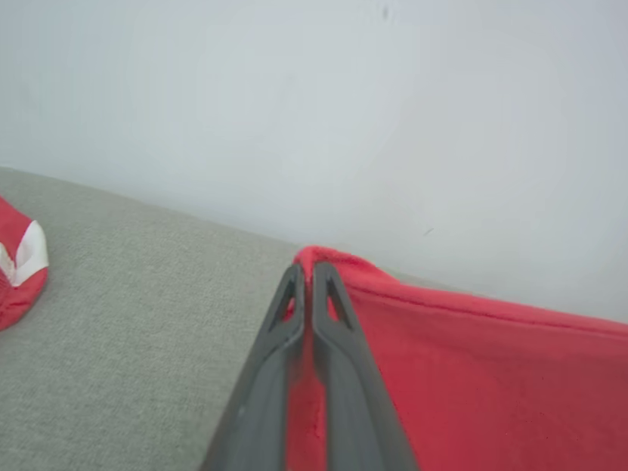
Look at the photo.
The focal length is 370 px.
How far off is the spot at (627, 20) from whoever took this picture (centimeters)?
The depth is 44.9 cm.
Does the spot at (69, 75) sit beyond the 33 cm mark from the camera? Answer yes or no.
Yes
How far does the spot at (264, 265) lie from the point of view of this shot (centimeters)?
Estimated at 36.9 cm.
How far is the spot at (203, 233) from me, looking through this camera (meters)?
About 0.398 m from the camera.
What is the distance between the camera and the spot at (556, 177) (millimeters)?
It's roughly 548 mm from the lens.
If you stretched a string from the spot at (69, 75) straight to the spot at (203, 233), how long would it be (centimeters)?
Approximately 30.9 cm.
